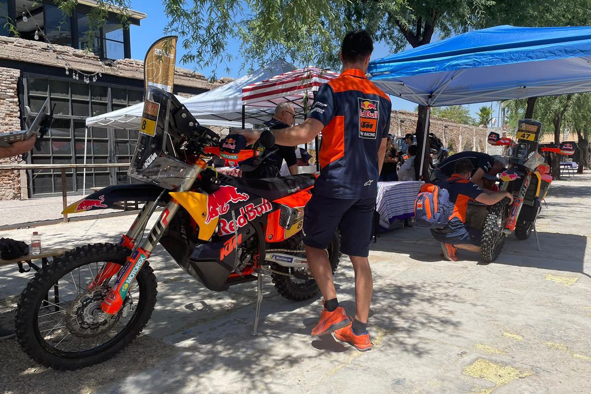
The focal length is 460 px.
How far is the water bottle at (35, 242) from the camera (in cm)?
324.6
